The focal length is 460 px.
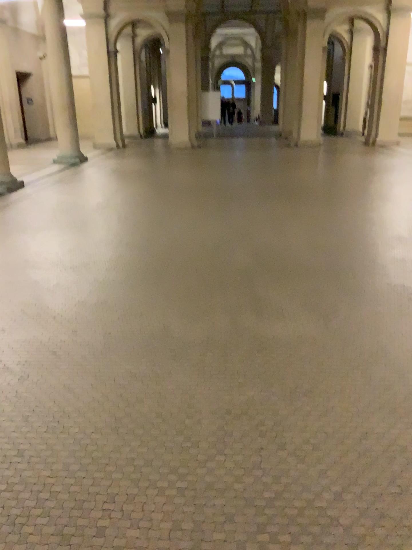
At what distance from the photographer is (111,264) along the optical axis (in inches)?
171

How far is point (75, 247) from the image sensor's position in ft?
15.9

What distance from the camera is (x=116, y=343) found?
2.92 metres

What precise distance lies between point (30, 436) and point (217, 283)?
204cm

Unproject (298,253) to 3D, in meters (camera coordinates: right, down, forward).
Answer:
(0.92, -0.15, 4.51)

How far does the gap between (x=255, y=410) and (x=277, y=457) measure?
1.07 feet

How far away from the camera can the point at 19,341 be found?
296 cm

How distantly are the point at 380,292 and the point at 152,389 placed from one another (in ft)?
6.81

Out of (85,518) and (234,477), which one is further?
(234,477)

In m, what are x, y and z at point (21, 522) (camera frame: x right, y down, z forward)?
(-0.68, 0.94, 1.70)

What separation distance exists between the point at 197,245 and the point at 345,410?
112 inches

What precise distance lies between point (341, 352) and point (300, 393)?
0.51 meters

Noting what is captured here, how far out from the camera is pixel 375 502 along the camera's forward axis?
1755mm

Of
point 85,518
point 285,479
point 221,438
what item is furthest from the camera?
point 221,438

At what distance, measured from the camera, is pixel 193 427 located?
7.11ft

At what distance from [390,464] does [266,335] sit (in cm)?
119

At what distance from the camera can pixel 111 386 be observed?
2486mm

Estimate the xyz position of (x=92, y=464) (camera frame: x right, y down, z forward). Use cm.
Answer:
(-49, 84, 196)

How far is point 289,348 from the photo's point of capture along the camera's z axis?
9.29 ft

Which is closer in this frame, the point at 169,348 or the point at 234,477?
the point at 234,477

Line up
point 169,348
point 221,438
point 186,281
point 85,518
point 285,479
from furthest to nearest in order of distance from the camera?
point 186,281 > point 169,348 > point 221,438 > point 285,479 > point 85,518

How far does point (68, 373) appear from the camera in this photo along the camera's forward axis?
8.55 ft
